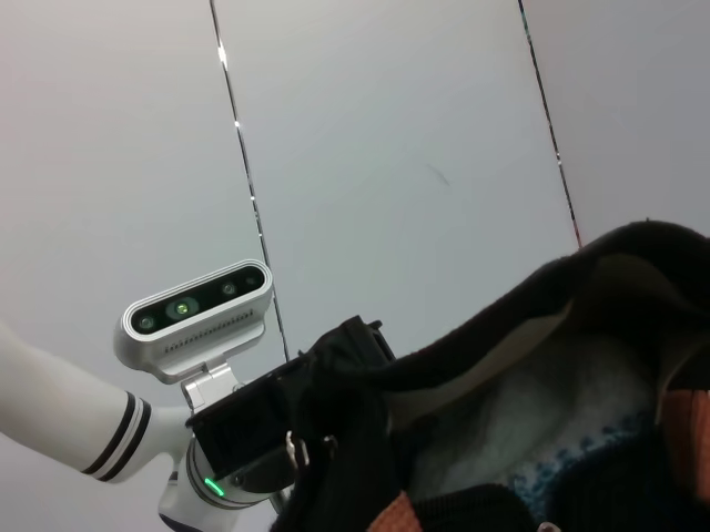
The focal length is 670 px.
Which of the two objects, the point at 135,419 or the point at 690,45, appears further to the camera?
the point at 690,45

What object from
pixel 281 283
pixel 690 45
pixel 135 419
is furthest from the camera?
pixel 281 283

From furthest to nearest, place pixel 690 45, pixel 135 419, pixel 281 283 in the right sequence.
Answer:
pixel 281 283
pixel 690 45
pixel 135 419

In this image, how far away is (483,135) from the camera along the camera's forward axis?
0.85 meters

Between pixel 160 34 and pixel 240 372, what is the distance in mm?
406

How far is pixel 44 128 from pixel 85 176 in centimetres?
7.1

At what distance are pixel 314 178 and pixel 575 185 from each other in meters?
0.32

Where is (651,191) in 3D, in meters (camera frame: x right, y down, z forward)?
(0.306, -0.082, 0.718)

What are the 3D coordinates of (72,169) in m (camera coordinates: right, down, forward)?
(-0.326, -0.112, 0.761)

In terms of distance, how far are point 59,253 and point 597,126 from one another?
624 mm

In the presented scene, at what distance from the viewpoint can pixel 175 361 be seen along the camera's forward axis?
401 millimetres

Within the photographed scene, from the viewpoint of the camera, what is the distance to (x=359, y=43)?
0.84 metres

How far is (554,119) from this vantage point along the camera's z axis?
85.3 centimetres

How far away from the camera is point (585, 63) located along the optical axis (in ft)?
2.56

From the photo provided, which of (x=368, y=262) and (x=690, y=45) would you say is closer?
(x=690, y=45)

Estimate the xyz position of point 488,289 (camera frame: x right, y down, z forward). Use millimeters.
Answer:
(156, 27, 831)

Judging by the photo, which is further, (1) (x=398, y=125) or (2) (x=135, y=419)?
(1) (x=398, y=125)

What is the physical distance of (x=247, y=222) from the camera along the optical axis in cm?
78.8

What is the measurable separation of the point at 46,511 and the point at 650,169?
2.417 feet

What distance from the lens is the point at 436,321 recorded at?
815mm

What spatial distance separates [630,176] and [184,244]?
50.4 centimetres

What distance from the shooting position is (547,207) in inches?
33.65

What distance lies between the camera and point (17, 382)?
0.40m
